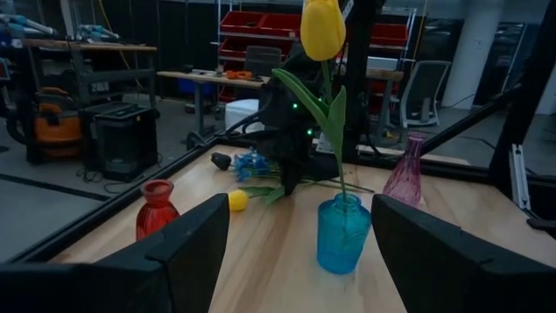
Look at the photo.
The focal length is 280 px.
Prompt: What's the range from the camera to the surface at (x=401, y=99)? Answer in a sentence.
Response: The distance from the camera to the surface at (x=401, y=99) is 276 cm.

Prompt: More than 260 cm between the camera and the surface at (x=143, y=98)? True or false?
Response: true

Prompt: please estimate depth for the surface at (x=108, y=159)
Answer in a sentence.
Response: From where the picture was taken, the surface at (x=108, y=159) is about 230 cm away.

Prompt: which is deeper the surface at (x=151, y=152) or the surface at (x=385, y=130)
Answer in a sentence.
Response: Between the surface at (x=385, y=130) and the surface at (x=151, y=152), the one that lies farther from the camera is the surface at (x=385, y=130).

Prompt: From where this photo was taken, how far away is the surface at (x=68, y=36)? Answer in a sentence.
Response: From where the picture was taken, the surface at (x=68, y=36) is about 322 cm away.

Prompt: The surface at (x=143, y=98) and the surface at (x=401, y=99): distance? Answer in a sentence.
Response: The straight-line distance between the surface at (x=143, y=98) and the surface at (x=401, y=99) is 329 cm.

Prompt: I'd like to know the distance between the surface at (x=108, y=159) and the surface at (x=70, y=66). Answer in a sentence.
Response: Taking depth into account, the surface at (x=108, y=159) and the surface at (x=70, y=66) are 160 cm apart.

